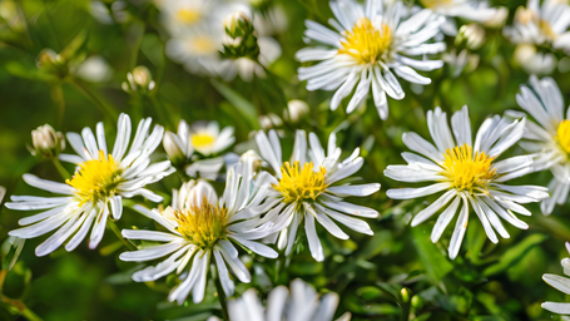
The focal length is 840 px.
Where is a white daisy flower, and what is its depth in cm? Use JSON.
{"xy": [92, 186], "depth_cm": 12.5}
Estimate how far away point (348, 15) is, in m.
0.14
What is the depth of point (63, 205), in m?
0.13
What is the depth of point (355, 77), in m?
0.14
